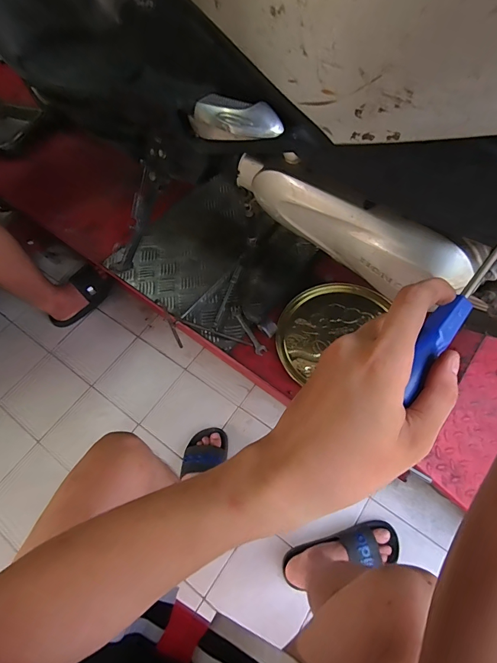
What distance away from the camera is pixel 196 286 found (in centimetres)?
83.9

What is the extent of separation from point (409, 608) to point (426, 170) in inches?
17.66

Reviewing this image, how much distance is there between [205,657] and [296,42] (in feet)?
2.135

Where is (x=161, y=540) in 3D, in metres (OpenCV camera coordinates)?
(-0.050, 0.120, 0.212)

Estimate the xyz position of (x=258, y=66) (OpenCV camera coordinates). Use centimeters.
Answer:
(1.0, -25.7, 35.8)

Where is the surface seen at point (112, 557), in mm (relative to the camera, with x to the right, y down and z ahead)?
(-80, 133, 217)

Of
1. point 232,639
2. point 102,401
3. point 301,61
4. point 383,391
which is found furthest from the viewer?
point 102,401

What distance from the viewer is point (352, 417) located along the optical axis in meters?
0.192

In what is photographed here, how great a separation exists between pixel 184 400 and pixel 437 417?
0.909 metres

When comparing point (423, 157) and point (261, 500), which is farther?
point (423, 157)

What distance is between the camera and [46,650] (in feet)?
0.718

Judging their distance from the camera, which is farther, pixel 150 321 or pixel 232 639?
pixel 150 321

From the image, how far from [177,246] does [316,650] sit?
819 millimetres

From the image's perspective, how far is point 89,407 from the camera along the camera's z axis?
1.055m

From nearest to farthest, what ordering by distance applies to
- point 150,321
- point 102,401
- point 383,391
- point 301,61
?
1. point 383,391
2. point 301,61
3. point 102,401
4. point 150,321

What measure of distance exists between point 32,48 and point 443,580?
3.702ft

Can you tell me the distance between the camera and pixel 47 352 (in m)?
1.157

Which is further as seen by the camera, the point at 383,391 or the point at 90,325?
the point at 90,325

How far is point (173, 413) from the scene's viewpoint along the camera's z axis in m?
1.037

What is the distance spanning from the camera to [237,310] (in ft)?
2.585

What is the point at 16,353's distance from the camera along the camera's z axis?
117.1 cm

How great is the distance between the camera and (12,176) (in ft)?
3.837

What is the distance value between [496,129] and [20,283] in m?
1.083
